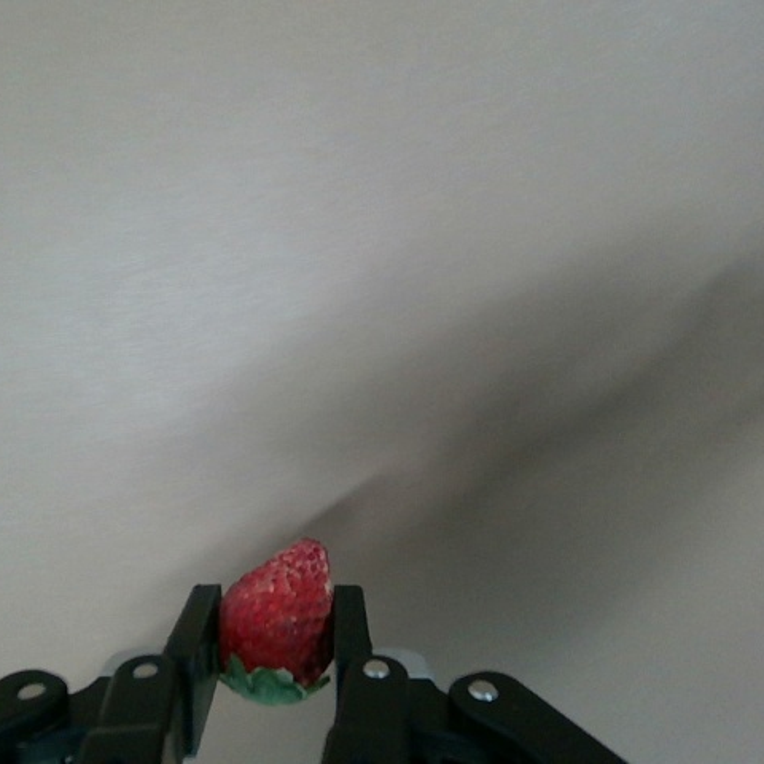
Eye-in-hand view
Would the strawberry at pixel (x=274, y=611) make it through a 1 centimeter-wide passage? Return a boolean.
False

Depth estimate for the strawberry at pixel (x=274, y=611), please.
The range from the camera to the strawberry at pixel (x=274, y=611) is 13.7 centimeters.

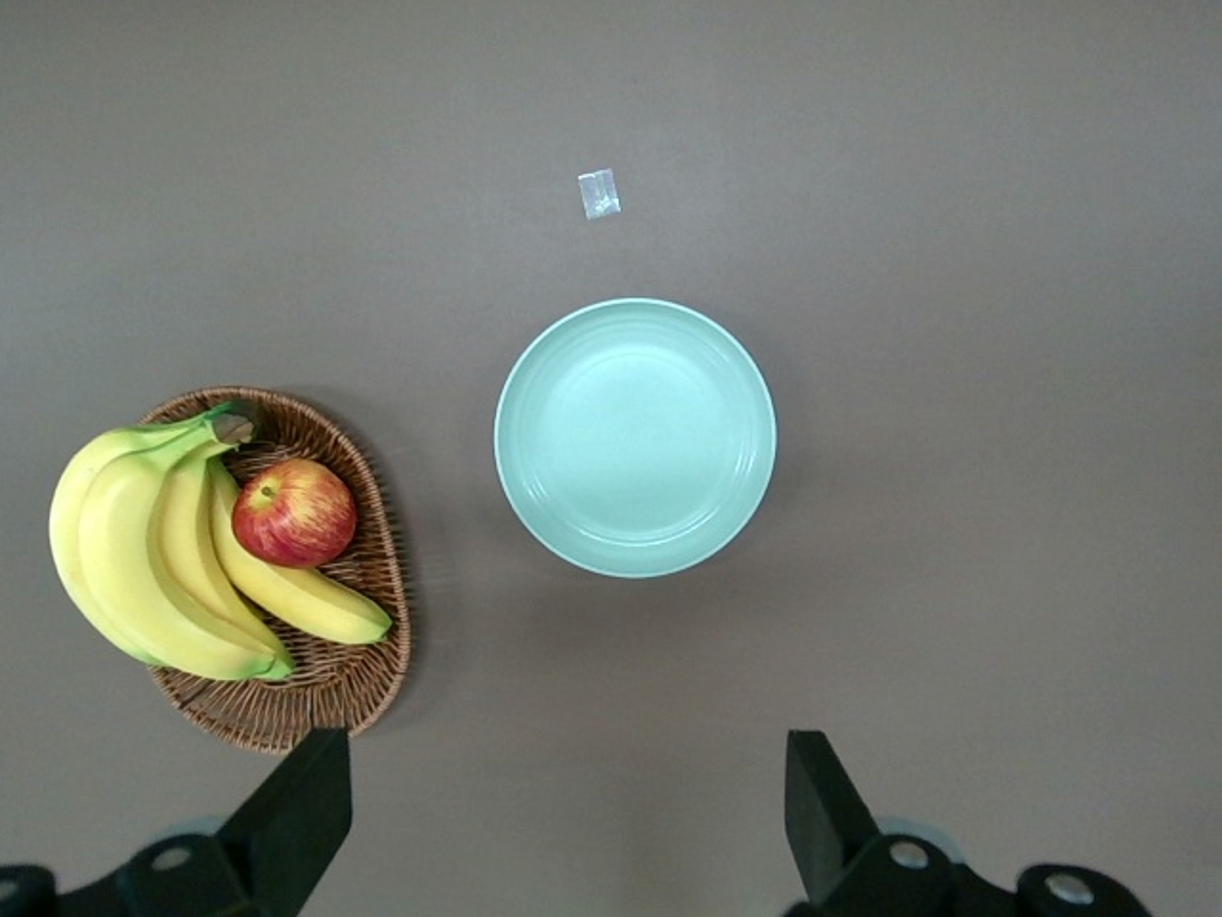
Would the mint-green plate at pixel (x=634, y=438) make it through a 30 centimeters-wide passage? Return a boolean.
True

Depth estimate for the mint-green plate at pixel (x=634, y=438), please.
The range from the camera to the mint-green plate at pixel (x=634, y=438) is 53.5 centimeters.

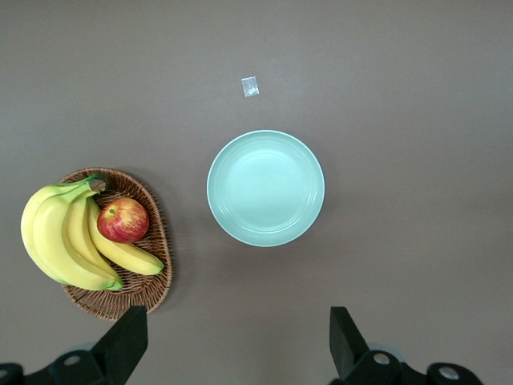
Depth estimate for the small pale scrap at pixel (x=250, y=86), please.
The range from the camera to the small pale scrap at pixel (x=250, y=86) is 51.3 centimeters.

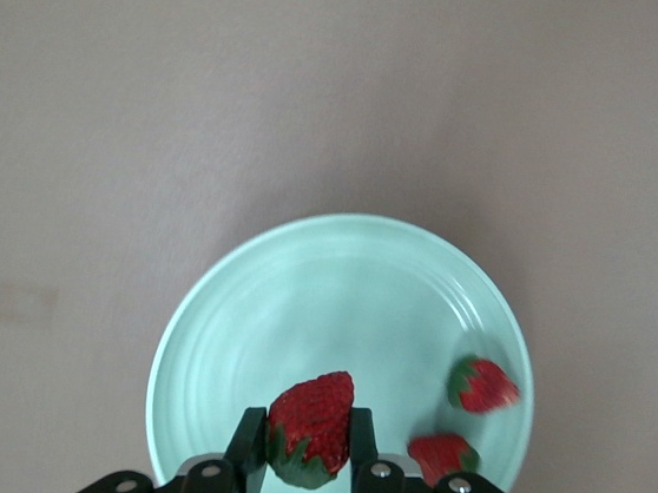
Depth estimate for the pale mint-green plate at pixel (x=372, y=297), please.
The range from the camera to the pale mint-green plate at pixel (x=372, y=297) is 24.7 centimeters.

